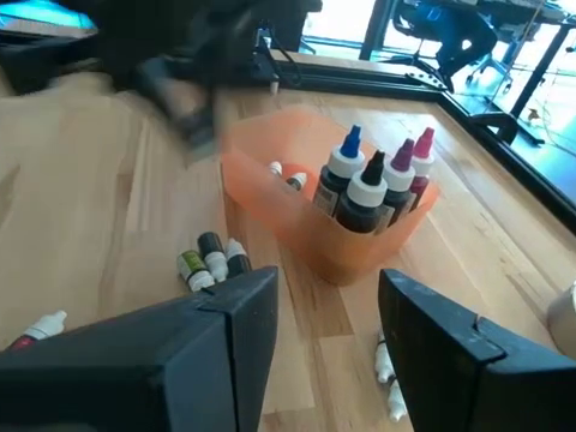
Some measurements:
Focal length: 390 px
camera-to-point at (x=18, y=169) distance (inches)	14.8
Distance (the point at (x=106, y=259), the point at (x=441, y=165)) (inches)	16.8
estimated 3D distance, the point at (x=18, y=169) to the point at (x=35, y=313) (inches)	6.9
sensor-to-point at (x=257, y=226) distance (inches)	14.7
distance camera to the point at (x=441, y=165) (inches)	20.8
